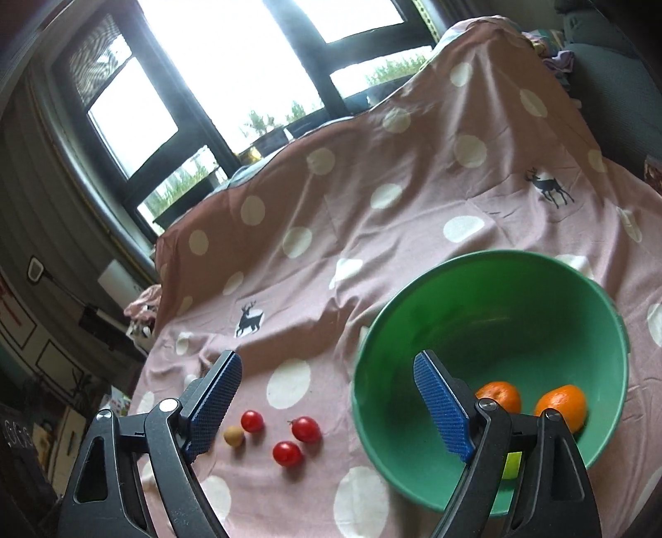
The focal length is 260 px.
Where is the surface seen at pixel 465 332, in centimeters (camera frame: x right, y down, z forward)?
(13.3, 4.8, 22.3)

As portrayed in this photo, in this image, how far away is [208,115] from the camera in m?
0.893

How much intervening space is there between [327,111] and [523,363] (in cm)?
118.6

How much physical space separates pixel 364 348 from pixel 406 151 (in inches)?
17.13

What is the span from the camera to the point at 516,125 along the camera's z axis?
30.1cm

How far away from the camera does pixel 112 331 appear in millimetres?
1009

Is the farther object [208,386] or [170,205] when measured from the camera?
[170,205]

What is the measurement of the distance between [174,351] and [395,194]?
1.867 feet

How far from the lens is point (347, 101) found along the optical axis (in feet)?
3.196

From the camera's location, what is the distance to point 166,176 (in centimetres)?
102.5

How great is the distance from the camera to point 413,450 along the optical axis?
6.41 inches

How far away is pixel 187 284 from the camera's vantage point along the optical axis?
0.643m

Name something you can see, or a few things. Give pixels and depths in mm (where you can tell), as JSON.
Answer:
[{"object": "green bowl", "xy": [550, 285]}, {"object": "green fruit", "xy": [512, 464], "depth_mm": 103}]

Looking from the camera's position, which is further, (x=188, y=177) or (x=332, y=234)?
(x=188, y=177)

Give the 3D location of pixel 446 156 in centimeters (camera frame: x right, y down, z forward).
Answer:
(22.3, -24.5, 41.0)

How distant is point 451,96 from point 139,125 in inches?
54.86

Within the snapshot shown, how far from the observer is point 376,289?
31.2 cm

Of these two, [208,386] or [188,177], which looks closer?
[208,386]
